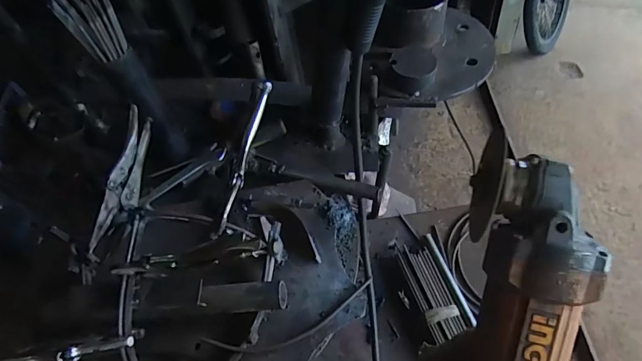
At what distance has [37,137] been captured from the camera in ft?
5.489

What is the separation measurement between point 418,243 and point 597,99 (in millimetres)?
1344

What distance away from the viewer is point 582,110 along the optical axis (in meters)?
1.686

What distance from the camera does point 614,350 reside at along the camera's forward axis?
1.180 meters

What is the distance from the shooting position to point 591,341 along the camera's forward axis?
116.7 cm

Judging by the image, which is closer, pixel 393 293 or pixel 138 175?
pixel 138 175

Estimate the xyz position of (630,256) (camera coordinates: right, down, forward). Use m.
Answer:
(0.980, 0.241, 1.319)

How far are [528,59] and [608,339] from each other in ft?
3.900

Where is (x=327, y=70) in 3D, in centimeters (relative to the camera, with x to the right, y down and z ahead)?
(0.9, -14.9, 56.3)

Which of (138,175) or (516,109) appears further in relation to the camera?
(516,109)

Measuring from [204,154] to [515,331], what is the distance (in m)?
0.520

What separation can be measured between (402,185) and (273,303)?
3.997ft

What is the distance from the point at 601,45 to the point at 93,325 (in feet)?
7.324

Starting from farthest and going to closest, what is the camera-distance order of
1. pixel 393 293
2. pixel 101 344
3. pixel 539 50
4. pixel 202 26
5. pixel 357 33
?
pixel 539 50, pixel 393 293, pixel 202 26, pixel 357 33, pixel 101 344

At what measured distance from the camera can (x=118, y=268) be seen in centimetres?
42.5

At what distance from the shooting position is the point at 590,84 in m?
1.749

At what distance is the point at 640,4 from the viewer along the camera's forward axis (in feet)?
6.591

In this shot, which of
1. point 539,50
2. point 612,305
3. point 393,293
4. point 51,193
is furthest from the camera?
point 539,50

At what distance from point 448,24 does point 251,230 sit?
48.4 cm

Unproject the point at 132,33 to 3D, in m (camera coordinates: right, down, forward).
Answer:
(-0.814, -0.634, 1.795)

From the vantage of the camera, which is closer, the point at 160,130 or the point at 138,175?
the point at 138,175

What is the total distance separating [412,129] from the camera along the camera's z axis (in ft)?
5.247

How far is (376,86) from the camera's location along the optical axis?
2.071ft
